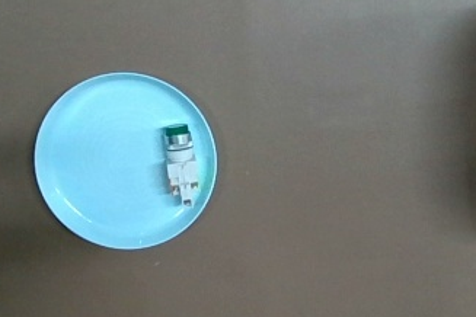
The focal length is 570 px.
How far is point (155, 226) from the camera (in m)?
0.60
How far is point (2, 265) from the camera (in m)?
0.61
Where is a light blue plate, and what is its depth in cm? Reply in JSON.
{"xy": [101, 166], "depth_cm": 58.7}
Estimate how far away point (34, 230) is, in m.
0.60
